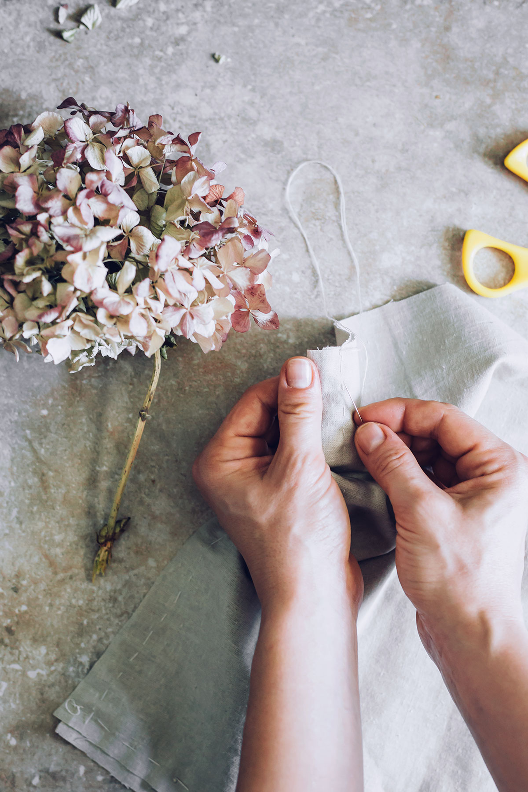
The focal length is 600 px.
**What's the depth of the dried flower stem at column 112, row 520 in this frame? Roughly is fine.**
0.39 m

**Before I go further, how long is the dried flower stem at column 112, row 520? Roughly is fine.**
0.15 m

